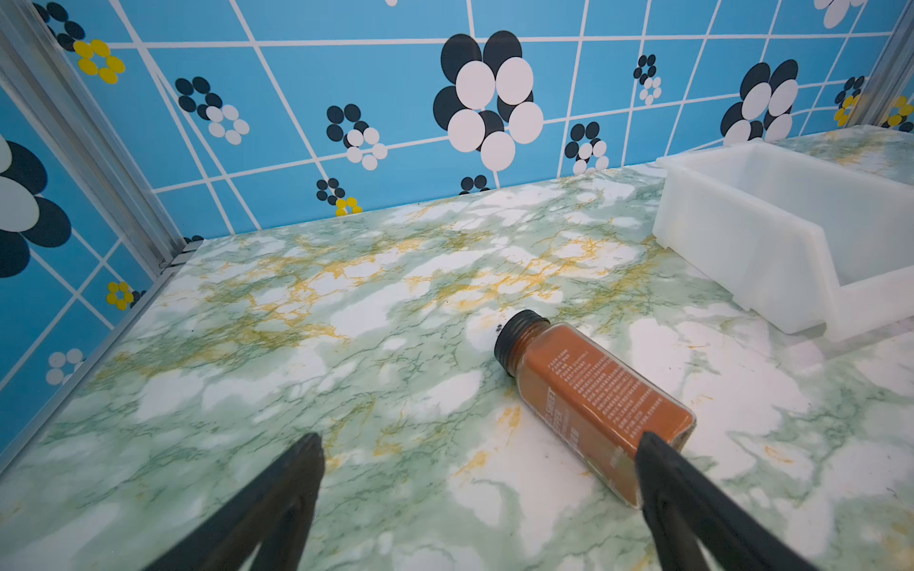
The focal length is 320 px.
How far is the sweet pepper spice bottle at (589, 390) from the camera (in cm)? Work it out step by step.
Real span ≈ 5.2 cm
Endpoints: (558, 435), (614, 357)
Span in pixels = sqrt((614 - 558)^2 + (435 - 357)^2) = 96 px
Distance from the camera = focal length * real span / span in pixels = 320 * 5.2 / 96 = 17.3 cm
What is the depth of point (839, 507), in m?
0.158
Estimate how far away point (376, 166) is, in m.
0.459
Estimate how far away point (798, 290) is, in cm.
21.9
